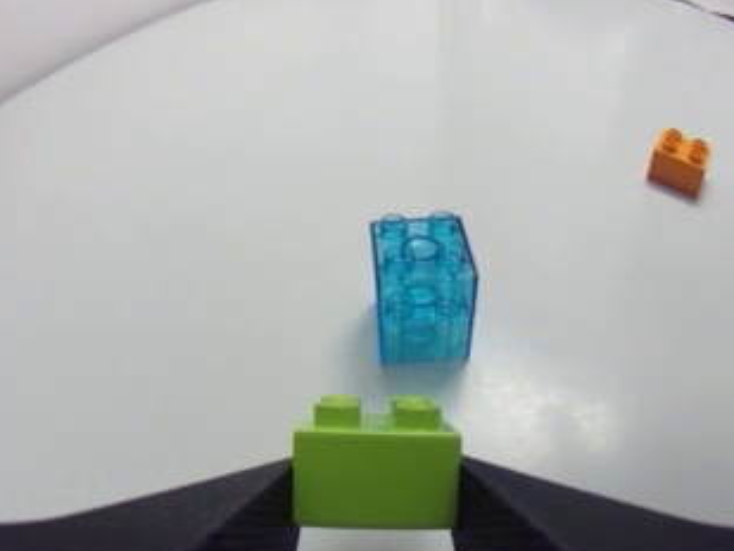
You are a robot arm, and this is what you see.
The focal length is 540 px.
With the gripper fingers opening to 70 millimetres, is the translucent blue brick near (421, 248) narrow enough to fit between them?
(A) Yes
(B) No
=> (A)
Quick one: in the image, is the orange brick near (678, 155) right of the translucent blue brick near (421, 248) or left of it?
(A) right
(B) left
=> (A)
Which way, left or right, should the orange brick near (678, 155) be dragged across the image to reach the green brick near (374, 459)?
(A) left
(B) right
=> (A)
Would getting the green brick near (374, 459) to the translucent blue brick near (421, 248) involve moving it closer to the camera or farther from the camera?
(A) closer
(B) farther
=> (B)
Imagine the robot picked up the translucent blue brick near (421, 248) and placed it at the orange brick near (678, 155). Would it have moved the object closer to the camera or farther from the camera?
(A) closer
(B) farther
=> (B)
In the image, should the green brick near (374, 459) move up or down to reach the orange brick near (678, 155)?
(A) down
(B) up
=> (B)
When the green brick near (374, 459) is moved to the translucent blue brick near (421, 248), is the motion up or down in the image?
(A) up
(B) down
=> (A)
